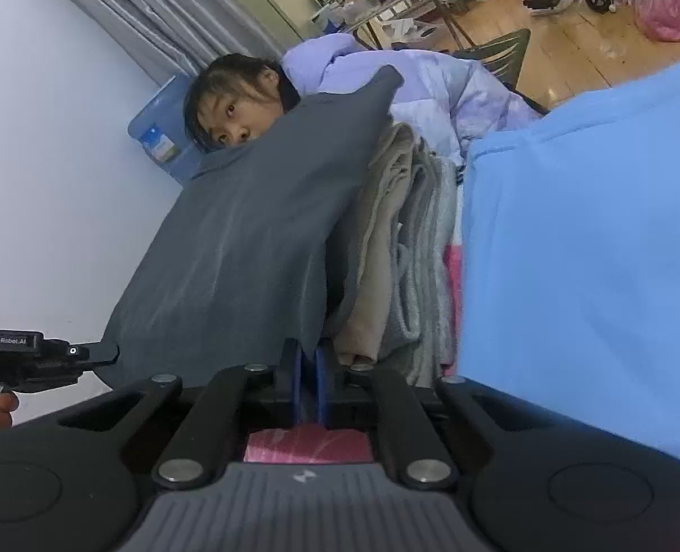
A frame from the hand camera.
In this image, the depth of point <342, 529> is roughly 4.7 cm.
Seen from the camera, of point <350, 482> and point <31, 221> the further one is point <31, 221>.
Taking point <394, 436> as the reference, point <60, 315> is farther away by 88.6 cm.
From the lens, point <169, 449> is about 6.2 cm away.
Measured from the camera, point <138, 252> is 122.1 cm away.
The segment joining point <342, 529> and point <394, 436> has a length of 2.4 cm.
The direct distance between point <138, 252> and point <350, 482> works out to 133.3 cm.
